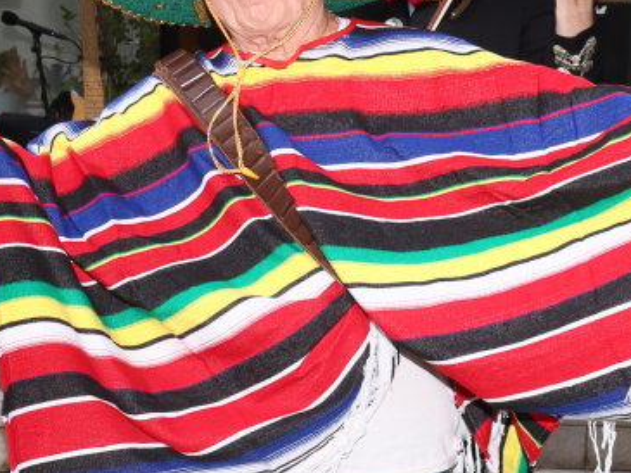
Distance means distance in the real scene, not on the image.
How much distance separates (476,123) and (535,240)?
0.21 m

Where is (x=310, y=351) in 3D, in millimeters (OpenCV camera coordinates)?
(-8, 176, 2422)

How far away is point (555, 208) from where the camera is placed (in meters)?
2.47

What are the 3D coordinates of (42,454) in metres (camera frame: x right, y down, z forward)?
(-0.44, 0.35, 2.53)

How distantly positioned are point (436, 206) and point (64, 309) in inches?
24.2

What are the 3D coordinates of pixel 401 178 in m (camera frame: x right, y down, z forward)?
(0.13, -0.09, 2.44)

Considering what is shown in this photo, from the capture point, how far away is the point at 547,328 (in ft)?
7.99

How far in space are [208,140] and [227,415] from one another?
0.43 metres

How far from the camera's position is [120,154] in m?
2.55

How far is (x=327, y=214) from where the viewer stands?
2.39 metres

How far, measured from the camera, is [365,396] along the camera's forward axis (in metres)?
2.46

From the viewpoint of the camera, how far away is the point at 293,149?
8.00 ft

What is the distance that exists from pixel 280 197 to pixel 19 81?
27.9ft

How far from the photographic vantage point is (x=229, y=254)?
2.43m

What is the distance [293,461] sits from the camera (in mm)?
2441

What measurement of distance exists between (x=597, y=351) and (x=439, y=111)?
0.45 meters

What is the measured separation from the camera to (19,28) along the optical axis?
10.6 meters

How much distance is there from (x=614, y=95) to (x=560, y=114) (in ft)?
0.34
